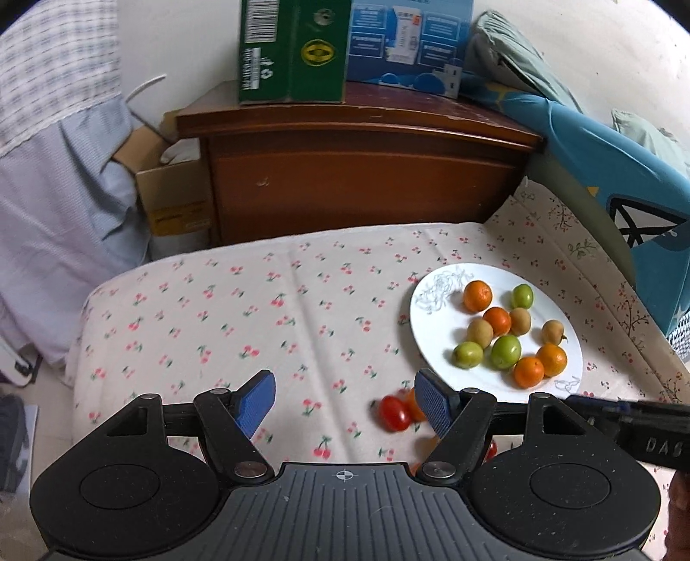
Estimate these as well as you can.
Is the spot at (75, 324) more remote from the camera than the spot at (291, 269)?
Yes
Roughly how far is the spot at (376, 278) from the spot at (145, 156) in the actual scene (centimetres)? Just the number.
50.1
Can you tell if the spot at (376, 278) is more than 20 cm away from the camera?
Yes
Report the depth value at the spot at (470, 318). I need it in centimetres. Just the number.
32.4
Depth reading at the spot at (145, 156) (centimetres)? Just the number.
48.5
For this image, determine the depth of the spot at (545, 289). I need it in centimetres. Just the number.
37.9
